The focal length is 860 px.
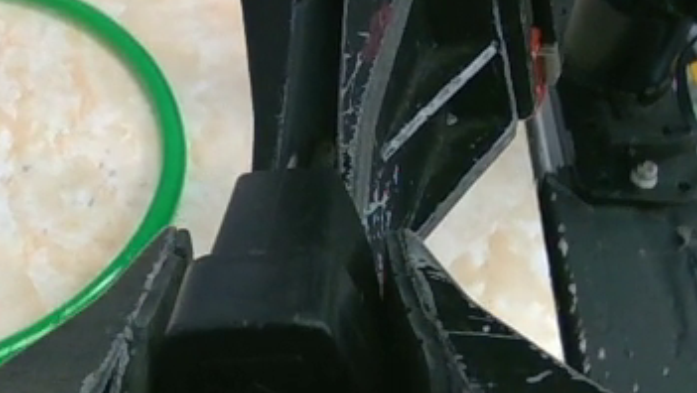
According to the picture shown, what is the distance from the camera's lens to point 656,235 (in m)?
0.434

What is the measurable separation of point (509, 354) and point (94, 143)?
374 mm

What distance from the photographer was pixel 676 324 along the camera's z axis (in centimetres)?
40.2

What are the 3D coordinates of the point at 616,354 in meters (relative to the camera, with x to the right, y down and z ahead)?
(0.116, 0.068, 0.389)

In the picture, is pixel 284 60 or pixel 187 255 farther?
pixel 284 60

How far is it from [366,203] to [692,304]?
285 mm

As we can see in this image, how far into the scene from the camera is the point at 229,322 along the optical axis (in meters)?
0.095

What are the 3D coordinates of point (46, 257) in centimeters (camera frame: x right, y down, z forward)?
(-13.9, 2.8, 38.8)

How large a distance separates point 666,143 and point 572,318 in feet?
0.381

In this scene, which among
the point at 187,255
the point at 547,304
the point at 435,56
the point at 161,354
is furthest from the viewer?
the point at 547,304

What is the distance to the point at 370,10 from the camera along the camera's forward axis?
0.171m

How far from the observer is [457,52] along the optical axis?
202mm

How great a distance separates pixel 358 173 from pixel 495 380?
8.8cm

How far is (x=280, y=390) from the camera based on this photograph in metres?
0.096

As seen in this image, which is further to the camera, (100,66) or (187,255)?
(100,66)

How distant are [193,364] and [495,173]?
37.2cm

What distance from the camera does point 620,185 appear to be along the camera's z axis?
443 millimetres

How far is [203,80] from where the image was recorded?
1.558 ft

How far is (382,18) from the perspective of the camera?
6.69 inches

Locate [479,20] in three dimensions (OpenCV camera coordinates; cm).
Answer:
(3.0, -4.1, 19.8)

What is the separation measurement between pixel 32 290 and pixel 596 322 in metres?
0.252

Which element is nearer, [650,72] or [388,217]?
[388,217]

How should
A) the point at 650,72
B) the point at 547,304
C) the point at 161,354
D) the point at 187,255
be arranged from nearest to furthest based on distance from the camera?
the point at 161,354 → the point at 187,255 → the point at 547,304 → the point at 650,72
